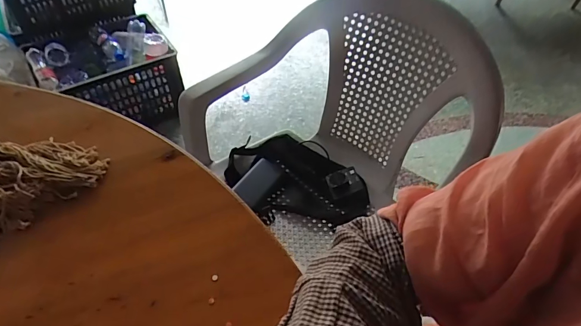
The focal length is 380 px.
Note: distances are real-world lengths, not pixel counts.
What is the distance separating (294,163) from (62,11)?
1.07 metres

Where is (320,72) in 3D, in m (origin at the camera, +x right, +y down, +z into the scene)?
(0.147, -0.444, 1.847)

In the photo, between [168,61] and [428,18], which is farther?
[168,61]

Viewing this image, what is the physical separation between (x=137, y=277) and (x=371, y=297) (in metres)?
0.22

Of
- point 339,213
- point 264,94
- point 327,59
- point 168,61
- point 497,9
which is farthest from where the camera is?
point 497,9

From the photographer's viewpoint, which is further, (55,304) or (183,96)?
(183,96)

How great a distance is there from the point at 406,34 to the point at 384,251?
0.58 metres

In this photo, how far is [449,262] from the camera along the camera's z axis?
27.9 centimetres

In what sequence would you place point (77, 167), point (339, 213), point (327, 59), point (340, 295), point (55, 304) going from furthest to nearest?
point (327, 59) → point (339, 213) → point (77, 167) → point (55, 304) → point (340, 295)

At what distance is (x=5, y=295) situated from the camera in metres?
0.35

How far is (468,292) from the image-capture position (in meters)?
0.28

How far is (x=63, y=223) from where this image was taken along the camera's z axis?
396 mm

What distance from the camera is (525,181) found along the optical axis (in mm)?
240

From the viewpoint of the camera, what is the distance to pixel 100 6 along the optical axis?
4.642 ft

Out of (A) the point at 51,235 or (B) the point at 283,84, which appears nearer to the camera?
(A) the point at 51,235

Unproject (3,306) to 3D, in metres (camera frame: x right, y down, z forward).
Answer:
(-0.261, 0.130, 0.341)

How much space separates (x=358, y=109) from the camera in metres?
0.91

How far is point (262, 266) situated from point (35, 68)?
1283 mm

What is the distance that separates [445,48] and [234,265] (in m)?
0.58

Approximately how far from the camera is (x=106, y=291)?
354 mm

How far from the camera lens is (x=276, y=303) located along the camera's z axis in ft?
1.15

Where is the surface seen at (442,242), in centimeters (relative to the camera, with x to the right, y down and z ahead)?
(11.4, 5.9, 28.2)

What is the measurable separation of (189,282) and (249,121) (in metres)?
1.27
